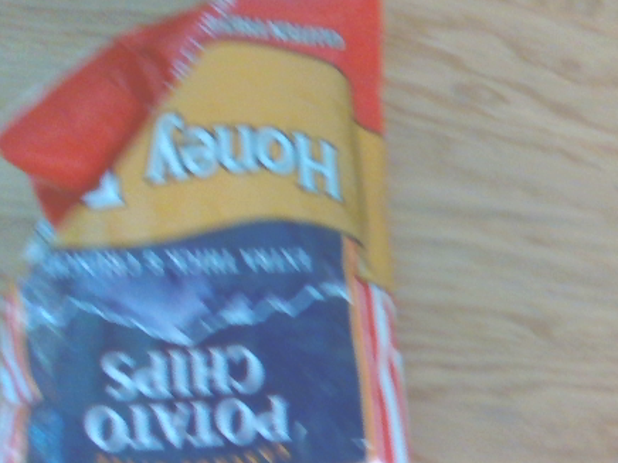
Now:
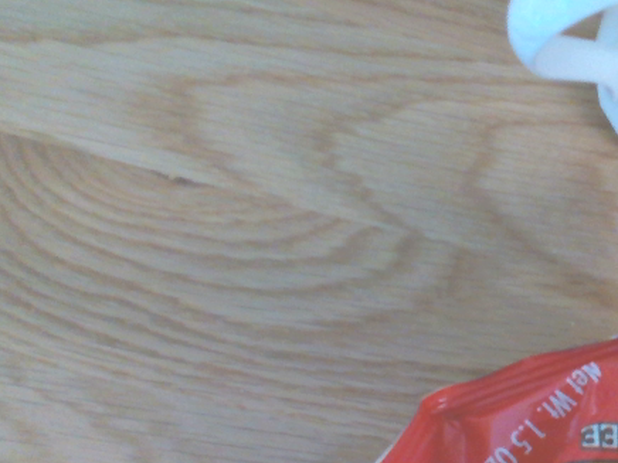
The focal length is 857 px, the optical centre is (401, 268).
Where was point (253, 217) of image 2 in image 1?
out of view
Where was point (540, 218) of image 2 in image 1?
out of view
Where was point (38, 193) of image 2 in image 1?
out of view
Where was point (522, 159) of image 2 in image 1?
out of view
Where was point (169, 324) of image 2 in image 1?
out of view
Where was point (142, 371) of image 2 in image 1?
out of view
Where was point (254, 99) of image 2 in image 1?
out of view
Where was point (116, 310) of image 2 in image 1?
out of view
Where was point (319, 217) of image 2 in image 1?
out of view
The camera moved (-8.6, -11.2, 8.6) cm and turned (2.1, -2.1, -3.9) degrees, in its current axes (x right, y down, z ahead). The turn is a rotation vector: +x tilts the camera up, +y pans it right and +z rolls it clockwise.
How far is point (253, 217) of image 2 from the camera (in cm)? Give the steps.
Same point in image 1: out of view, so can't triangulate
Estimated depth ≈ 19.9 cm
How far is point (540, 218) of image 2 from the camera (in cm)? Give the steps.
Same point in image 1: out of view, so can't triangulate
Estimated depth ≈ 20.5 cm
